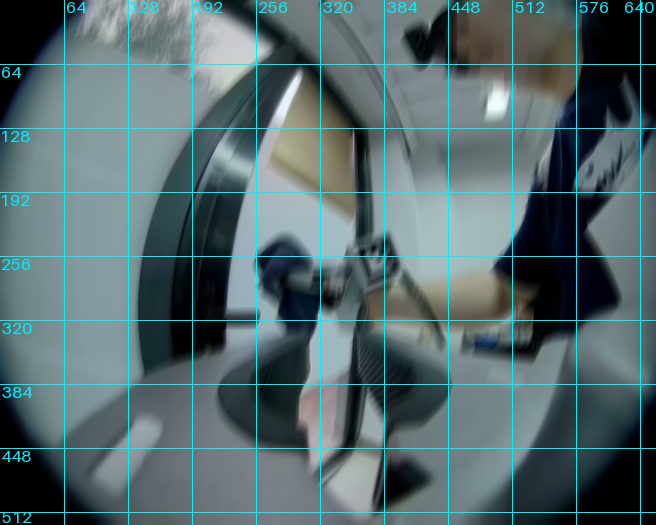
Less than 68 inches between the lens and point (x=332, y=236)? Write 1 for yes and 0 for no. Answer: 1
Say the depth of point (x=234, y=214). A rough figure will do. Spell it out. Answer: thirteen inches
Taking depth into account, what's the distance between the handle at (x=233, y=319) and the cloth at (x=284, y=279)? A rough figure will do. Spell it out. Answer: six inches
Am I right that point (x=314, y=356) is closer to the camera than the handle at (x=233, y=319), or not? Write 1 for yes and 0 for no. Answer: 0
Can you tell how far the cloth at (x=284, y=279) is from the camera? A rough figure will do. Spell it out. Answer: ten inches
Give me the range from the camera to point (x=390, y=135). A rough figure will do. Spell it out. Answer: forty-one inches
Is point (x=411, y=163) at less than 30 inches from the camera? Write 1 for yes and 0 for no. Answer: 0
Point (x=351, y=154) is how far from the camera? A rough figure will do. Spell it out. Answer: thirty-seven inches
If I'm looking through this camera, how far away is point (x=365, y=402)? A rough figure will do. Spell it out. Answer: thirty-one inches
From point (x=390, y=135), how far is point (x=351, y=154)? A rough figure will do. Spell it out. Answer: twenty inches
